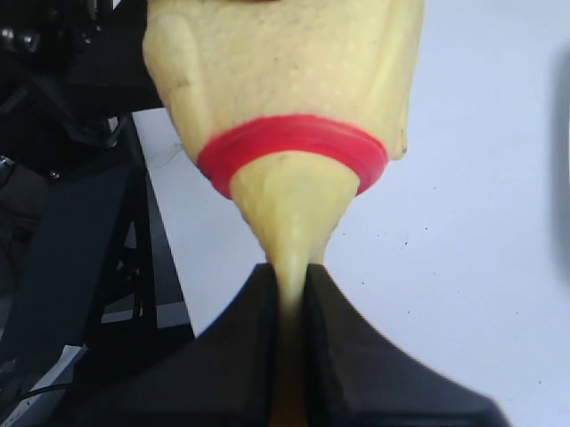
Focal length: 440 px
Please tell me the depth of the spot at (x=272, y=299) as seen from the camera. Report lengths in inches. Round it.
4 inches
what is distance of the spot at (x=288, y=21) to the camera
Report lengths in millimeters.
111 millimeters
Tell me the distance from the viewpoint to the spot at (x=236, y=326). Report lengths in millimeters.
82 millimeters
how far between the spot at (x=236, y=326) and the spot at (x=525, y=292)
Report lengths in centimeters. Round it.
30 centimeters
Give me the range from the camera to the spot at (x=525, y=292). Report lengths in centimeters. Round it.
31 centimeters
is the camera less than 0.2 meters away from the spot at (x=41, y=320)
no
